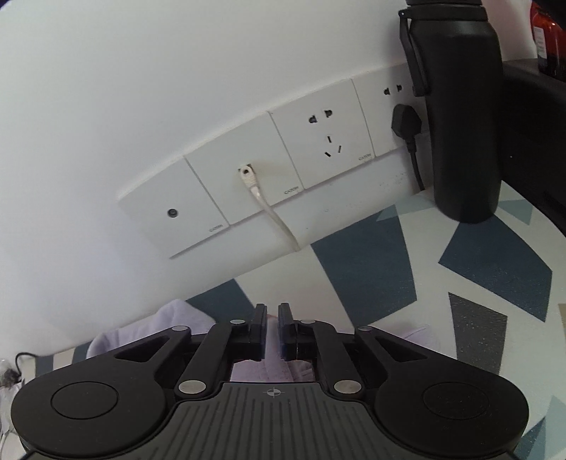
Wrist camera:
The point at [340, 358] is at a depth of 7.1 cm.
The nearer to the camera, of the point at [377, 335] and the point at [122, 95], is the point at [377, 335].
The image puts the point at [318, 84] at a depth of 20.6 cm.
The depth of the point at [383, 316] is 21.3 cm.
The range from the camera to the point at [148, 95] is 18.5 cm.
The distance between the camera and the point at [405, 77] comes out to 20.2 cm.
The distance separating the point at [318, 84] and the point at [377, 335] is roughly 21.8 cm.
